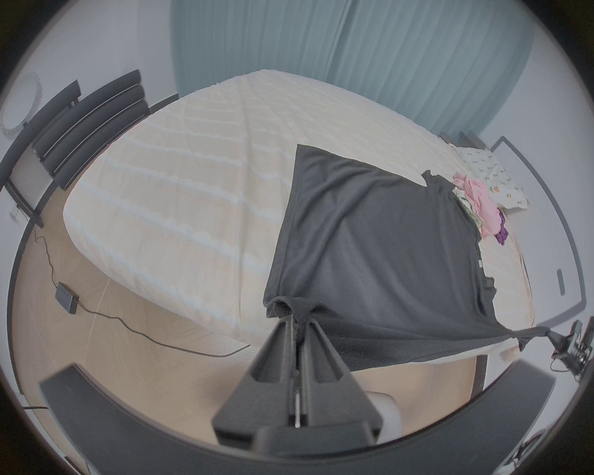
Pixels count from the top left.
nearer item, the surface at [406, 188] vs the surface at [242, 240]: The surface at [242, 240]
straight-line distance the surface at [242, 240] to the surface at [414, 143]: 32.9 inches
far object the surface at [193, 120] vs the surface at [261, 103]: The surface at [261, 103]
